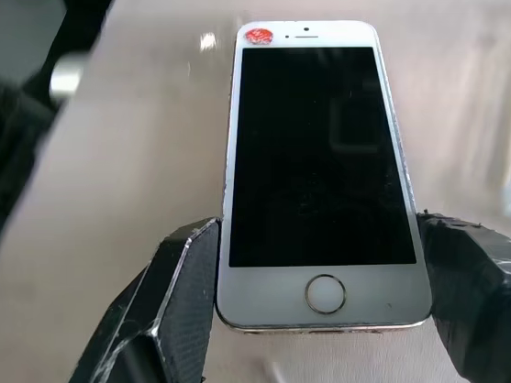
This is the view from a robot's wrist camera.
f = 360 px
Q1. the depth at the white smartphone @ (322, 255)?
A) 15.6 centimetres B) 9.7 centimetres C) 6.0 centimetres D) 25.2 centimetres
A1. B

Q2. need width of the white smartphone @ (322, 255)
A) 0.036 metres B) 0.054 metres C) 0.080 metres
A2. B

